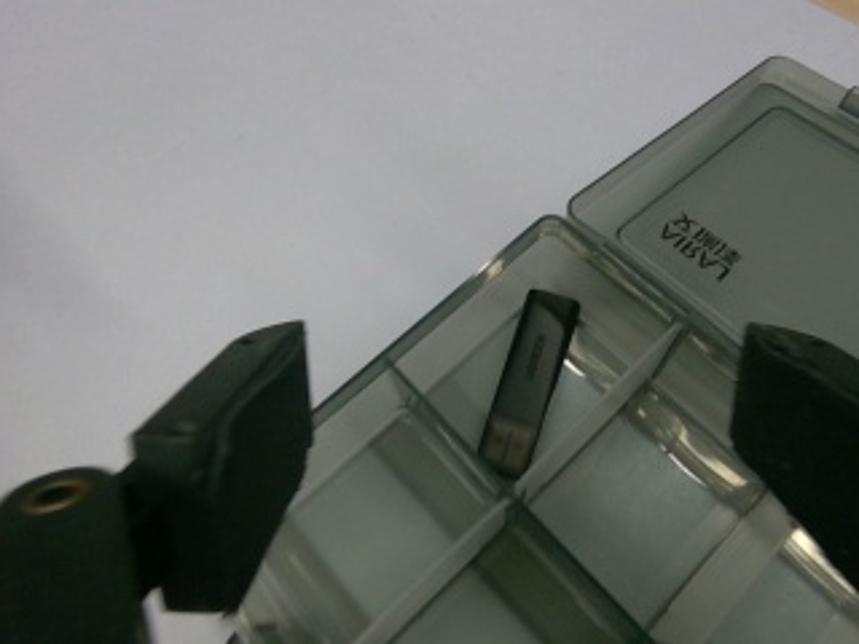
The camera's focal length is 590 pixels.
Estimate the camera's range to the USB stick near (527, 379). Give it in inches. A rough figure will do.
7 in

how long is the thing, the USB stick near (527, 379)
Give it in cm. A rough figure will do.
6 cm

